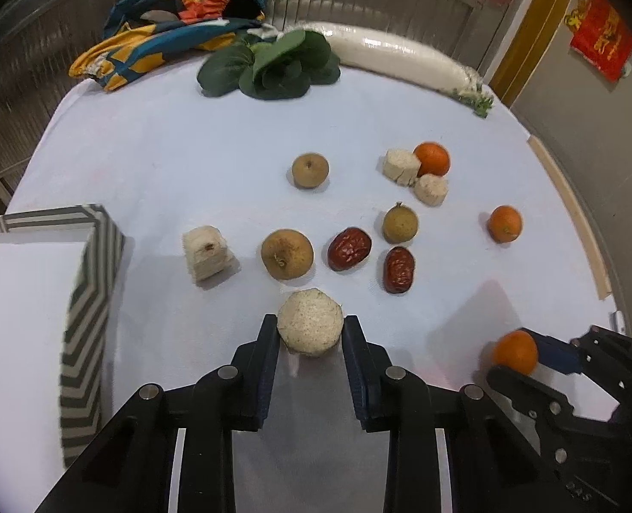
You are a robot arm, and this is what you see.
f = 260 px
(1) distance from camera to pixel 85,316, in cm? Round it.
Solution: Maybe 9 centimeters.
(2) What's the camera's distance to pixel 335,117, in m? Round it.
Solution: Approximately 0.23 meters.
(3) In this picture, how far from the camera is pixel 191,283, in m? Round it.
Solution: About 0.14 meters from the camera.
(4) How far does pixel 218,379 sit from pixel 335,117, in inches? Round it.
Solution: Somewhere around 9 inches.
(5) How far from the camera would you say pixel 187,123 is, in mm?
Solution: 199 millimeters from the camera.
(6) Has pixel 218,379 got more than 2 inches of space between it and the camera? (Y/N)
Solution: Y
